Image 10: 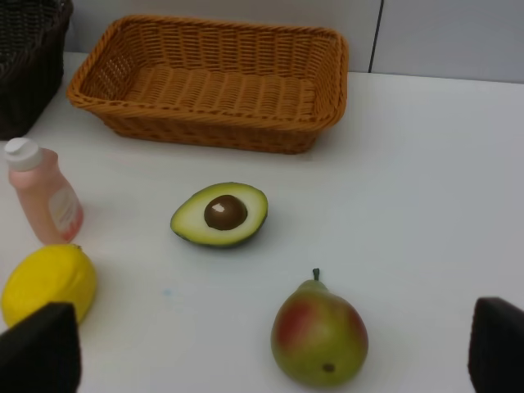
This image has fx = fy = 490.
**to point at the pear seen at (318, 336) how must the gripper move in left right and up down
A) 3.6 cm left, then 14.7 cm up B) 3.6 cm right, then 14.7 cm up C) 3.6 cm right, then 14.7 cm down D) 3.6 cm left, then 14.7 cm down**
C) 3.6 cm right, then 14.7 cm down

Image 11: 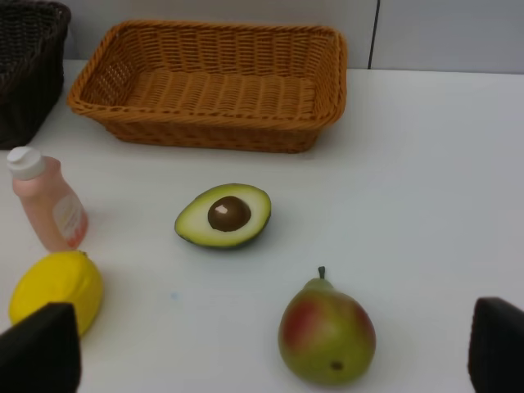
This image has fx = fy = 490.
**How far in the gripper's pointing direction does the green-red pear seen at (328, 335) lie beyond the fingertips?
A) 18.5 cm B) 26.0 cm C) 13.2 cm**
A) 18.5 cm

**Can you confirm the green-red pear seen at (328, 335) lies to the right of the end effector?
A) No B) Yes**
B) Yes

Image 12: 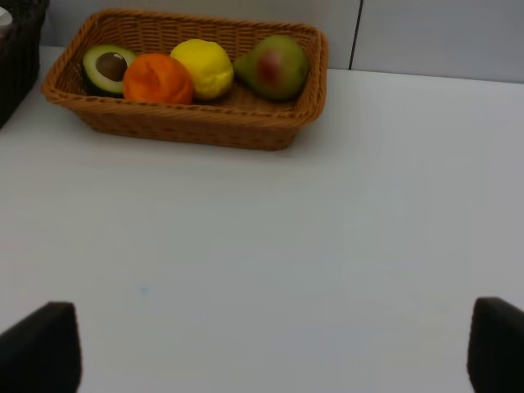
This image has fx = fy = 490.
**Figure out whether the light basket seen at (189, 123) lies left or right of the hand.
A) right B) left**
B) left

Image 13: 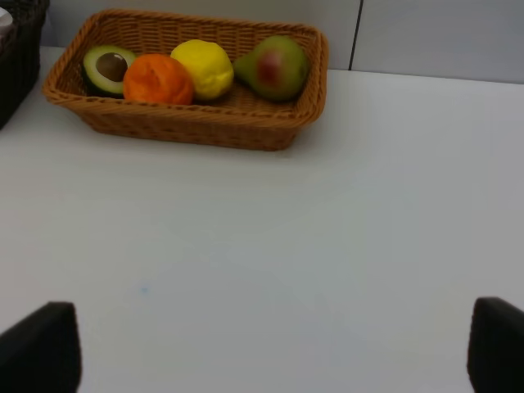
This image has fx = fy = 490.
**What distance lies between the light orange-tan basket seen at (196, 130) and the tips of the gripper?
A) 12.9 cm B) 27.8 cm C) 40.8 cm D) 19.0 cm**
C) 40.8 cm

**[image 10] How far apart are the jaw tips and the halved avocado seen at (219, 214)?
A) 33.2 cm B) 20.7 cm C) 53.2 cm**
A) 33.2 cm

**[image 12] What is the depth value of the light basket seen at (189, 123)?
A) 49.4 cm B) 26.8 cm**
A) 49.4 cm

